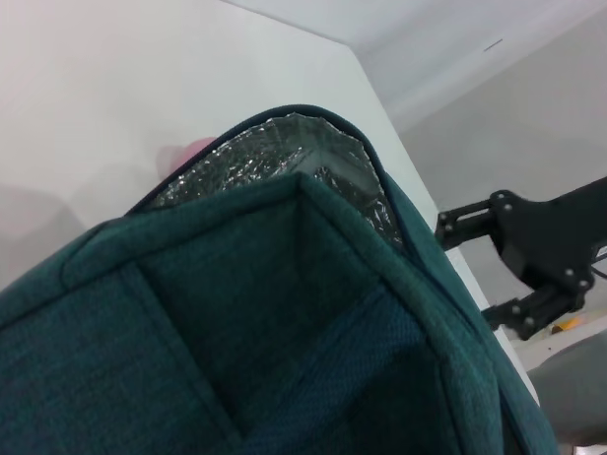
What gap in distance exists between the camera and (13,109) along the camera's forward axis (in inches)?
13.19

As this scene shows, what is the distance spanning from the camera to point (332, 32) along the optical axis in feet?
2.585

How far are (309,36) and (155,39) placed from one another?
1.024ft

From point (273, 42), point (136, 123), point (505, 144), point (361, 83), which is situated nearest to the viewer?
point (136, 123)

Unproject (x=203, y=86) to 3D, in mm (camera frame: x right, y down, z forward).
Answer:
(-85, -120, 511)

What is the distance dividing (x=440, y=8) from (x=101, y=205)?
681 mm

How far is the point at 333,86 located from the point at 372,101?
115 mm

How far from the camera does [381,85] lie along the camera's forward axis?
1.117 meters

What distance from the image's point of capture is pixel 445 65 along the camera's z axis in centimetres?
119.0

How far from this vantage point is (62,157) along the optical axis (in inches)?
13.70

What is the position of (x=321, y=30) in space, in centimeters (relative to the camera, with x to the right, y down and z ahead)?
(2.3, -25.0, 76.4)

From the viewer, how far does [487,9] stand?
3.205ft

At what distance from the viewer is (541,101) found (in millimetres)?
1503

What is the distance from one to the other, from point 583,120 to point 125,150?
4.486 feet

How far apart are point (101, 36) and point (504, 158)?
131.9cm

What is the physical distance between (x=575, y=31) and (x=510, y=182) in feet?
1.277

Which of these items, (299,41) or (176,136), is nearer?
(176,136)

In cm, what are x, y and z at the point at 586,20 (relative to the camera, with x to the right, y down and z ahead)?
(66.1, -48.5, 142.1)

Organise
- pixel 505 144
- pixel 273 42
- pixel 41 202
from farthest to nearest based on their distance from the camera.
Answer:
pixel 505 144 > pixel 273 42 > pixel 41 202

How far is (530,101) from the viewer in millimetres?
1511

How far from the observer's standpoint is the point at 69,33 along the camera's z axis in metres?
0.403

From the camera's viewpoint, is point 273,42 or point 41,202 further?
point 273,42
